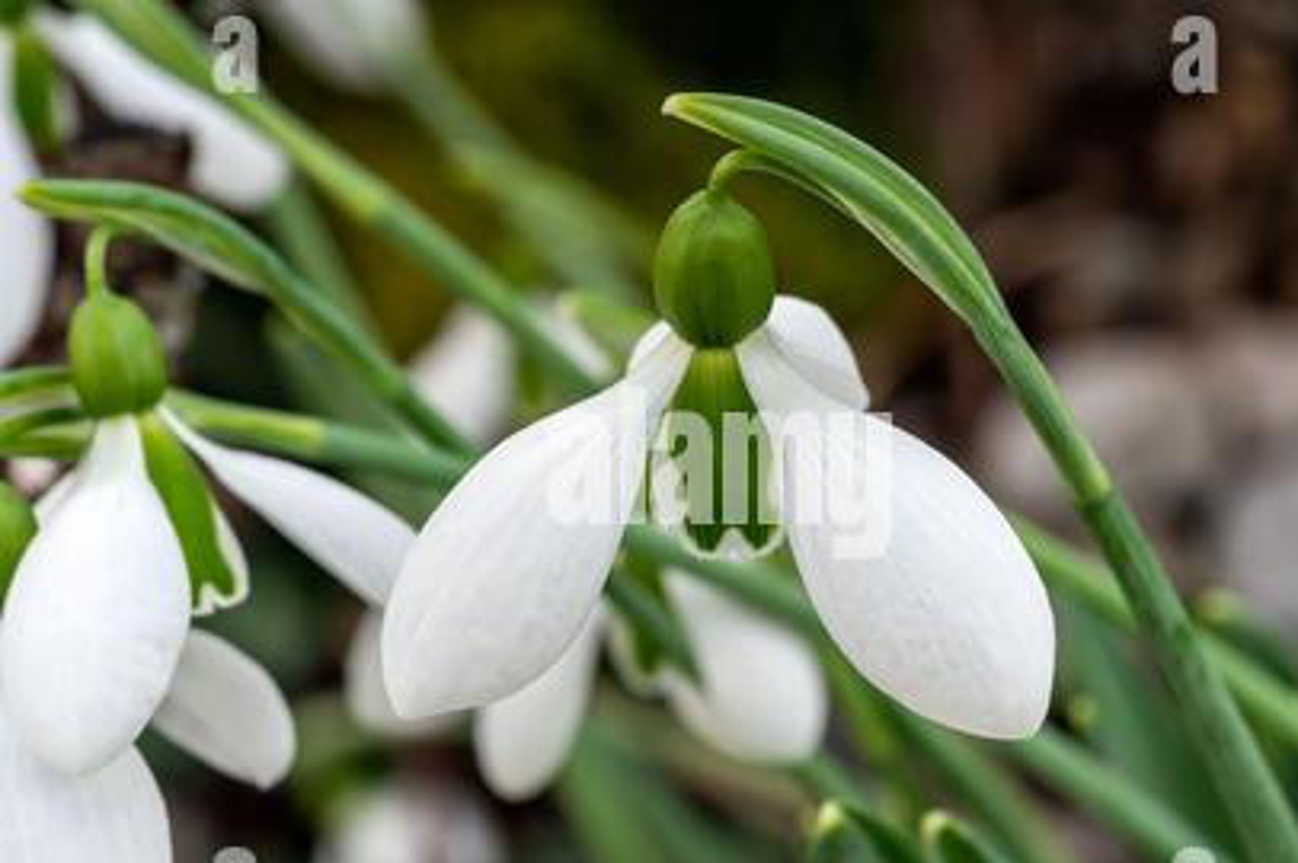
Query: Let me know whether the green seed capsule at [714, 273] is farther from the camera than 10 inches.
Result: no
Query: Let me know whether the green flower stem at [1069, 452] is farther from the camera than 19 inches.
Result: no
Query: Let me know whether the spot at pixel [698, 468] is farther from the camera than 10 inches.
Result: no
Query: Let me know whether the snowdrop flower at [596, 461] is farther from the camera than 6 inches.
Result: yes
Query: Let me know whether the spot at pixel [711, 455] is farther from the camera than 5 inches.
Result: yes
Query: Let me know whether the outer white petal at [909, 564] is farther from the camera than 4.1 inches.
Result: yes
